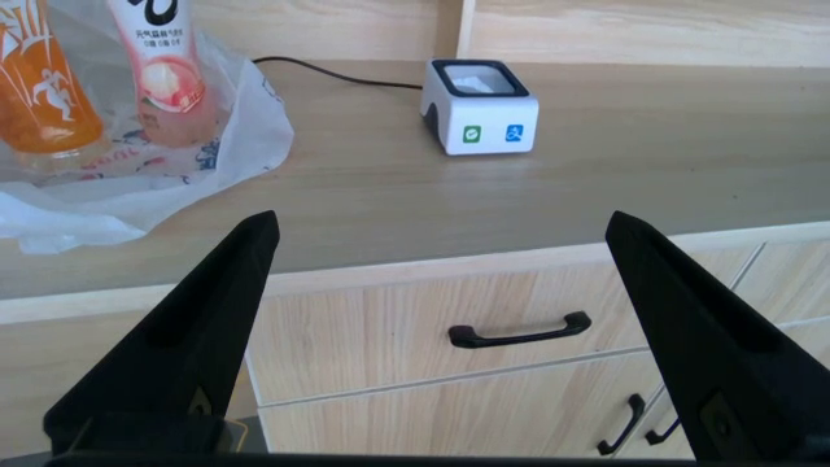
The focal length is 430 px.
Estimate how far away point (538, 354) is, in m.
0.40
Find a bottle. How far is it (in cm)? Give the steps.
Position in the image: (174, 96)
Edge pixels: (134, 77), (197, 61)
Span in the image = √((197 - 134)² + (77 - 61)²) = 65 px
Real span ≈ 5.3 cm
Depth = focal length × real span / span in the image = 430 × 5.3 / 65 = 35.1 cm
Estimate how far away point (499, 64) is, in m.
0.46
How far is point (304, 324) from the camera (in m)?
0.31
